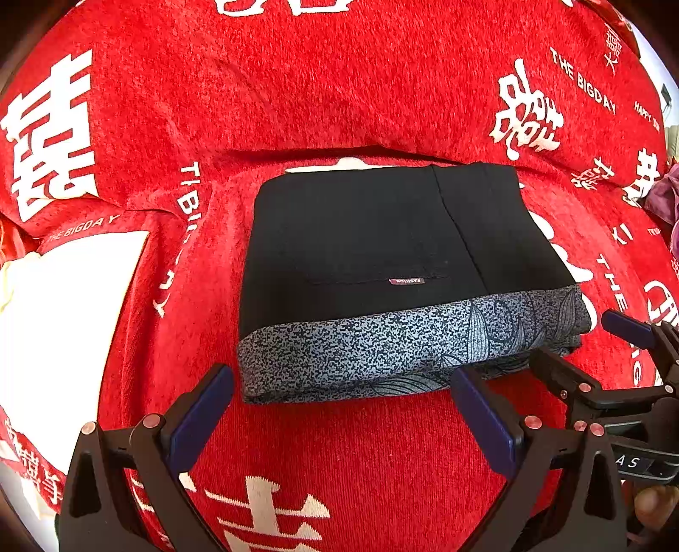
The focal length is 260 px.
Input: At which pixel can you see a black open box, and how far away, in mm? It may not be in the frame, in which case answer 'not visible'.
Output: not visible
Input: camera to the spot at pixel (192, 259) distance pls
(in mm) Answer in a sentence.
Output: The depth is 265 mm.
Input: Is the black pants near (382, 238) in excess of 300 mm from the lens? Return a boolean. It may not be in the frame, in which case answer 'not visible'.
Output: false
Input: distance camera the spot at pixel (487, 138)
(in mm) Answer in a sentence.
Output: The depth is 318 mm.
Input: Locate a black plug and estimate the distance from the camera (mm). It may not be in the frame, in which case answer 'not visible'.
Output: not visible
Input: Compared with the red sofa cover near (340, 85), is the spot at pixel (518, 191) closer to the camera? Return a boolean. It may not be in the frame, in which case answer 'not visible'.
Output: true
